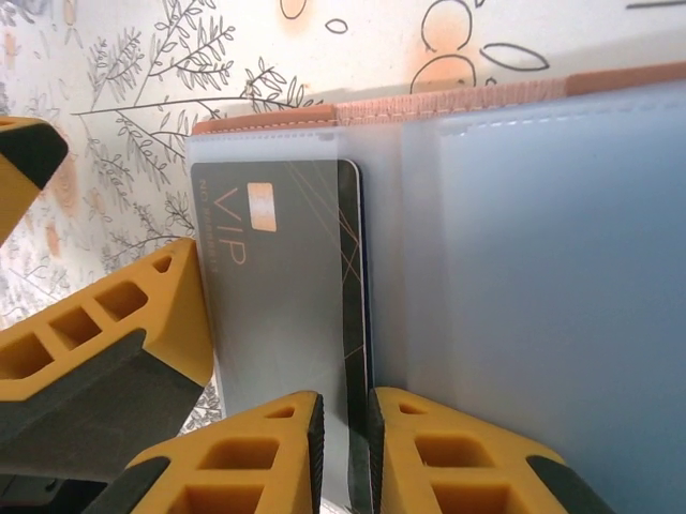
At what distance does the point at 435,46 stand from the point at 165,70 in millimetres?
95

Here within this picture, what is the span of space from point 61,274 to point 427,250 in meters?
0.256

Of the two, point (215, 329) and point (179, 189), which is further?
point (179, 189)

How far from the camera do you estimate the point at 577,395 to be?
0.062m

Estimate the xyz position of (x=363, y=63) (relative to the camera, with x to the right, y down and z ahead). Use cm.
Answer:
(0.4, -3.9, 8.4)

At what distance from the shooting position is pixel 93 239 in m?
0.204

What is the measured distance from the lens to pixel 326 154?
0.082m

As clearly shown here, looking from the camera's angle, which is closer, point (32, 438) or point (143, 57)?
point (32, 438)

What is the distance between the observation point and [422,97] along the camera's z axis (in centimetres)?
7.7

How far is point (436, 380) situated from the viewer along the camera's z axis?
0.079m

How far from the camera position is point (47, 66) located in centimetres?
19.7

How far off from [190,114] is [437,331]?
10.0cm

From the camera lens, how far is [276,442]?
7.0 centimetres

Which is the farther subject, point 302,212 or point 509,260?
point 302,212

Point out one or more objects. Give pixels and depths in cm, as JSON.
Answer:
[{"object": "dark grey credit card", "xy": [279, 278], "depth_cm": 9.8}]

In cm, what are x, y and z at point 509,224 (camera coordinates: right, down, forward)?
(2.5, -0.5, 6.3)

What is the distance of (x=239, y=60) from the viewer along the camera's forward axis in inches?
4.26

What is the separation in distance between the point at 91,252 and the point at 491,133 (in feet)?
0.688
